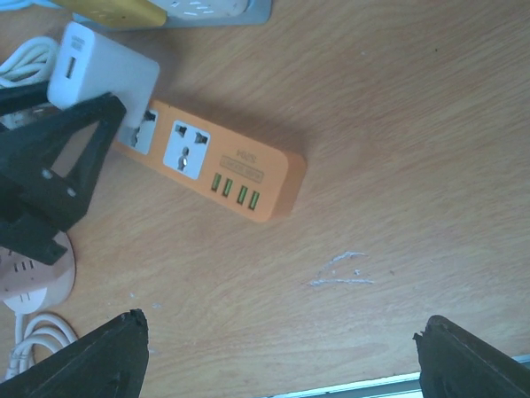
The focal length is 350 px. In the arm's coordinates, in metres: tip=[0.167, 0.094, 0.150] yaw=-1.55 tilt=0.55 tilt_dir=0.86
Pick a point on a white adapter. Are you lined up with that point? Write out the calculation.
White adapter: pixel (95, 66)
Where the gripper would land: (377, 243)
Gap right in the image ~ -0.147 m
Gap up in the image ~ 0.108 m
Image right, in the arm's axes = (cos(yaw), sin(yaw)) = (cos(-1.55), sin(-1.55)) = (0.021, -1.000)
Image up, in the arm's axes = (-sin(yaw), cos(yaw)) = (1.000, 0.021)
Move = gap right * image right + gap up * image up = -0.147 * (0.021, -1.000) + 0.108 * (1.000, 0.021) = (0.105, 0.149) m
Goal = tip + move = (0.167, 0.094) + (0.105, 0.149) = (0.272, 0.243) m
Length of the move = sqrt(0.105**2 + 0.149**2) = 0.182 m
Lined up (within 0.02 m)? 0.182 >= 0.02, so no
